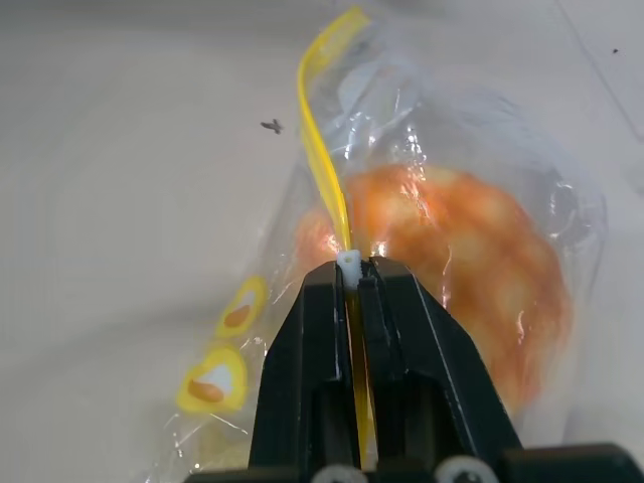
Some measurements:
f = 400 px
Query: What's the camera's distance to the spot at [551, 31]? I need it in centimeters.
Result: 24.4 cm
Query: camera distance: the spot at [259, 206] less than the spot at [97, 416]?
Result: no
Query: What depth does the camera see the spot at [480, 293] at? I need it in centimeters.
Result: 11.5 cm
